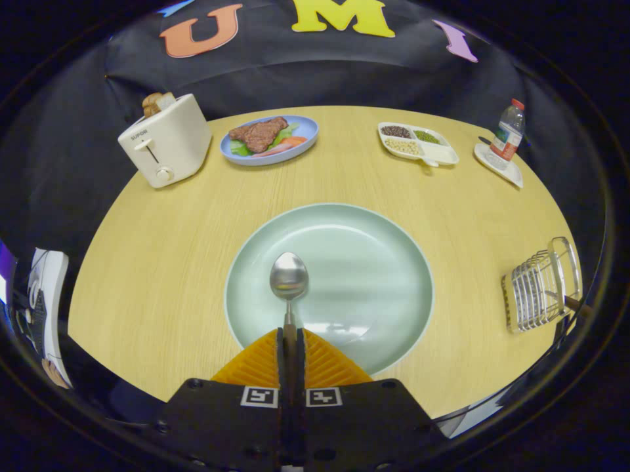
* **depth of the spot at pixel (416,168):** 33 cm.
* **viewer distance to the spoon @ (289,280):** 19 cm.
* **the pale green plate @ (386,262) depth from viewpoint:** 22 cm.
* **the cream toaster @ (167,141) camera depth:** 25 cm.
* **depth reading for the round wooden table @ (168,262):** 24 cm.
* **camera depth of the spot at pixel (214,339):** 18 cm.
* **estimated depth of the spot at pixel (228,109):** 60 cm.
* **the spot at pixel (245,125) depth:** 39 cm.
